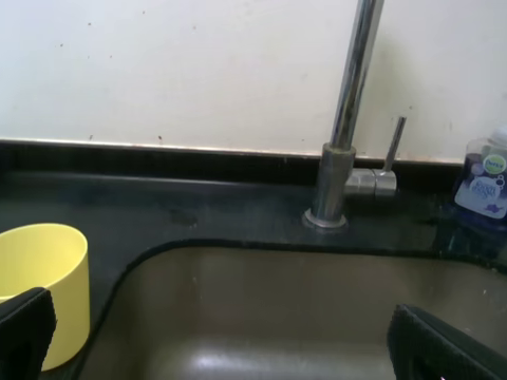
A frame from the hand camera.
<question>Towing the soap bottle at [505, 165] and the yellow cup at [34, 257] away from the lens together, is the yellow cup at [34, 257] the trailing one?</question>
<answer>Yes</answer>
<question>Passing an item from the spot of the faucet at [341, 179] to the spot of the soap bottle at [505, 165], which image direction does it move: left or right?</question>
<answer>Right</answer>
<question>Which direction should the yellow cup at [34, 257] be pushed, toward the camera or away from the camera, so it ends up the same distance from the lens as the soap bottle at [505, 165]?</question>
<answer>Away from the camera</answer>
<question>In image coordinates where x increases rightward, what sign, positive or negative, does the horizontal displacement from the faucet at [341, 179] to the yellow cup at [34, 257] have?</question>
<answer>Negative</answer>
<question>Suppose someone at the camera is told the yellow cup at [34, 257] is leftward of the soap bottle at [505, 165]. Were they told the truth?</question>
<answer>Yes</answer>
